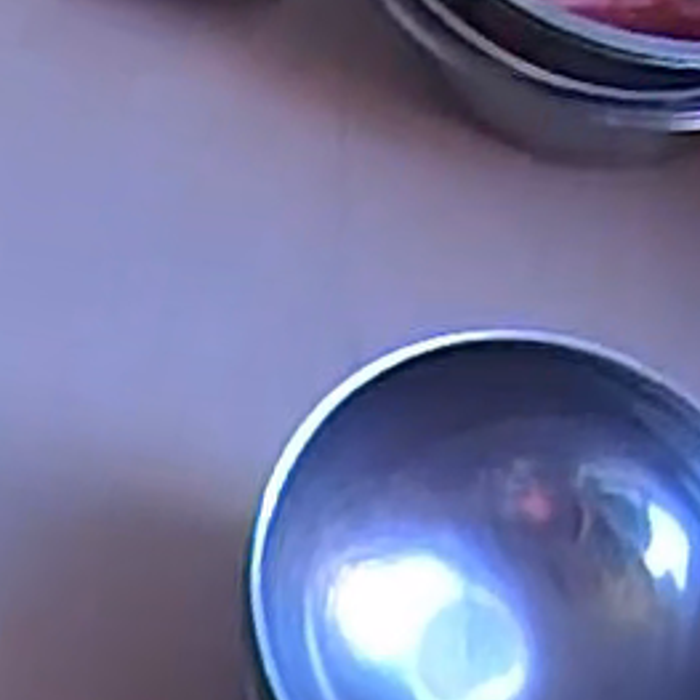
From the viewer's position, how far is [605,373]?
43.8 cm

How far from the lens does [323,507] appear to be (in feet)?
1.473

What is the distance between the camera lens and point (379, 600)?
0.451m

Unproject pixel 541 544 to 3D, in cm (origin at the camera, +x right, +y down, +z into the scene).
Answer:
(5.0, 5.1, 45.0)

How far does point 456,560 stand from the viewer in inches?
17.86

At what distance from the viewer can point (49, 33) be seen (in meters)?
0.650

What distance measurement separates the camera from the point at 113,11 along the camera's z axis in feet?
2.170

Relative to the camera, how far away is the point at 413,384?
1.454 ft

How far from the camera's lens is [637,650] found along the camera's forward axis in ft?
1.420

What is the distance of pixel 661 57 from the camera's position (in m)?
0.578
